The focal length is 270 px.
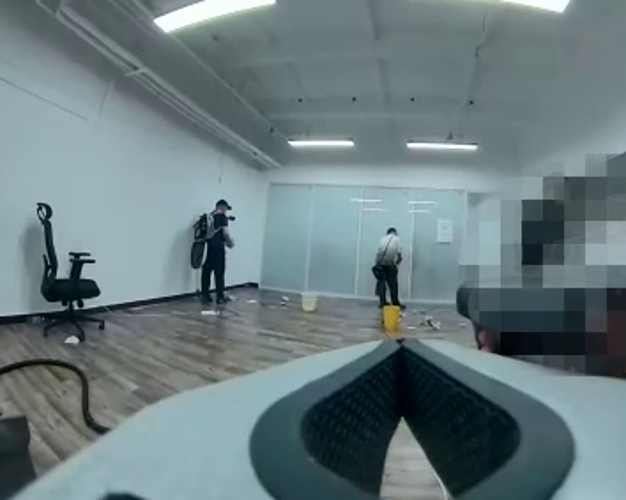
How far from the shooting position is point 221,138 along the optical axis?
4.601 metres

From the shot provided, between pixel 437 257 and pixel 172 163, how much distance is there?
4.962 meters

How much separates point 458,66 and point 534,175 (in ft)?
7.943

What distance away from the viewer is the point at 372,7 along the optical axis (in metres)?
2.292

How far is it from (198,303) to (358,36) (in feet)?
14.629

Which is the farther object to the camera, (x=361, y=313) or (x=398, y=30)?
(x=361, y=313)

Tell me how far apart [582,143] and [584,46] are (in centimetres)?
131.9

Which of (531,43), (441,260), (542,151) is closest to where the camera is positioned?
(531,43)

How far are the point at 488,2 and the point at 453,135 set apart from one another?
3211mm

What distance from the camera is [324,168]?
5.706 meters

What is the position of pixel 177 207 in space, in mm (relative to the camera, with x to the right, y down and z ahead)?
(-2183, -622, 4287)

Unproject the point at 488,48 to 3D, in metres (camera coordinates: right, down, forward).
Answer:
(2.132, -2.633, 2.343)

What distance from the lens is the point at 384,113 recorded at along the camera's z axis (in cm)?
438.5

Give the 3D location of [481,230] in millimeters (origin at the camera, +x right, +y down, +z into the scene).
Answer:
(3427, -334, 4743)

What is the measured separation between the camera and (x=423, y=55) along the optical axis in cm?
286.7

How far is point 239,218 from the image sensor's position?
5.814 meters

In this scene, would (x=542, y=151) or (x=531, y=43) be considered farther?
(x=542, y=151)

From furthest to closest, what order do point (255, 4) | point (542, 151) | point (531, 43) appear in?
point (542, 151), point (531, 43), point (255, 4)

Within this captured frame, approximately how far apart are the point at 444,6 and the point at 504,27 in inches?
32.14

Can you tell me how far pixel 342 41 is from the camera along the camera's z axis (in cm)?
295.2

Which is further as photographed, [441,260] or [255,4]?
[441,260]

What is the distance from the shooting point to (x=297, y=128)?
5.406 m

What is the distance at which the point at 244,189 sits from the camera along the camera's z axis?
5886 mm
